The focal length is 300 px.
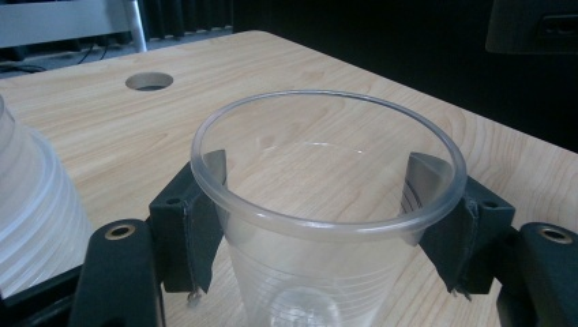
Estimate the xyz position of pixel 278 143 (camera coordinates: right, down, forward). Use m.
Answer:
(-0.004, -0.009, 0.127)

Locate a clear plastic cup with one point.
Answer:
[327, 225]

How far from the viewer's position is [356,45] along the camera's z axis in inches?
47.12

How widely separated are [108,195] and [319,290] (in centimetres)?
17.9

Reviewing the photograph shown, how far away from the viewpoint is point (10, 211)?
0.072 metres

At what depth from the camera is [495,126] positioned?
0.332 metres

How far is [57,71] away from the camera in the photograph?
0.326 m

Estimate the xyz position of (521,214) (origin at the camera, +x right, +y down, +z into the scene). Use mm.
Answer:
(177, 39, 224)

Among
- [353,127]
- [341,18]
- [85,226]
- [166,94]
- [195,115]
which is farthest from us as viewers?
[341,18]

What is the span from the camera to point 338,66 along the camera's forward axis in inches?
16.77

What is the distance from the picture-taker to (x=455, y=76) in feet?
3.276

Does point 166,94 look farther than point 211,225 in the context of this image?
Yes

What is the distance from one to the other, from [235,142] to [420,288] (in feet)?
0.457

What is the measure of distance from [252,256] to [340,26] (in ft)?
4.278

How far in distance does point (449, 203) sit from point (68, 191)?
0.353 ft

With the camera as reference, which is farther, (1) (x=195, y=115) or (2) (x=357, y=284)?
(1) (x=195, y=115)

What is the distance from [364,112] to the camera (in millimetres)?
117

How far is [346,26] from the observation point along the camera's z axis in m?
1.197
